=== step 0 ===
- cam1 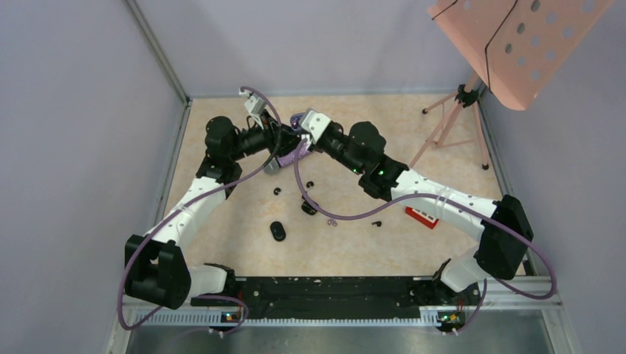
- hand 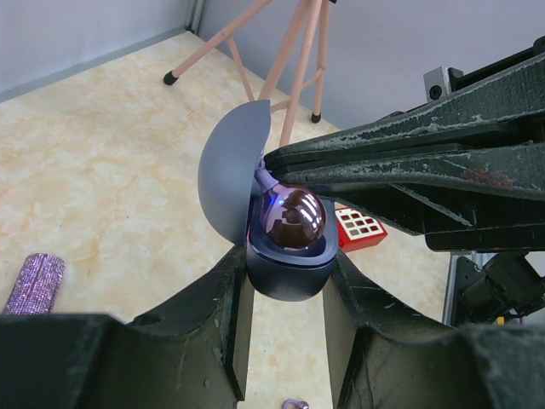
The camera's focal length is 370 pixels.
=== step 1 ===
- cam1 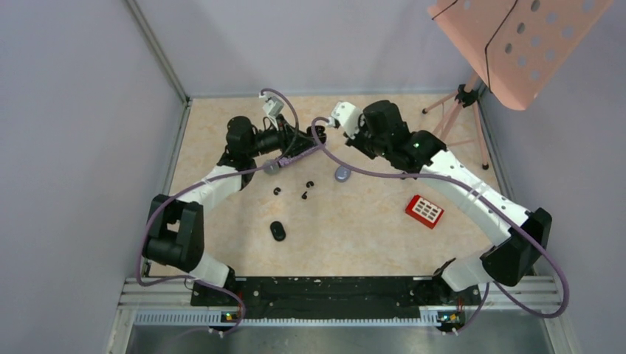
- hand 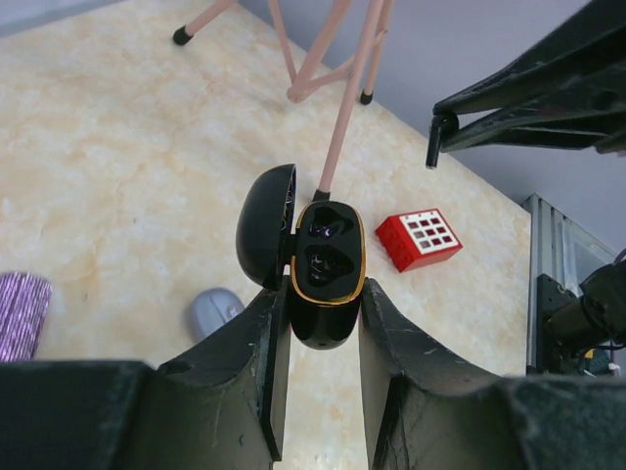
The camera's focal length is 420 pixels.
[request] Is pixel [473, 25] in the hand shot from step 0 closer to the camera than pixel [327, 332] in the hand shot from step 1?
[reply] No
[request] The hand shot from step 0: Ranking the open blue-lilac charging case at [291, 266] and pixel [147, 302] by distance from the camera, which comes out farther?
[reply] Pixel [147, 302]
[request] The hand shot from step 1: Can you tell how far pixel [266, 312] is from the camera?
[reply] 10.7 cm
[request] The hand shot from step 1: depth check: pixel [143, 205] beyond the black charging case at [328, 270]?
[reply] Yes
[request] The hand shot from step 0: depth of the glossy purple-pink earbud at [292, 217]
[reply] 9.8 cm
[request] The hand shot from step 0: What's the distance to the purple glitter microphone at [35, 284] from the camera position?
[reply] 35.4 cm
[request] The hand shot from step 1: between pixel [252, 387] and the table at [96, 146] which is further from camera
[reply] The table at [96, 146]
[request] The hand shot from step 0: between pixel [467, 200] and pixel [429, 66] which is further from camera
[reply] Pixel [429, 66]
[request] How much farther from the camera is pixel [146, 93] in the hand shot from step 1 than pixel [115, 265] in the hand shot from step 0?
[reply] 6.9 cm
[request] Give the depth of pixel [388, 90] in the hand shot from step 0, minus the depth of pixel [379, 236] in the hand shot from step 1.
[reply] 22.9 cm
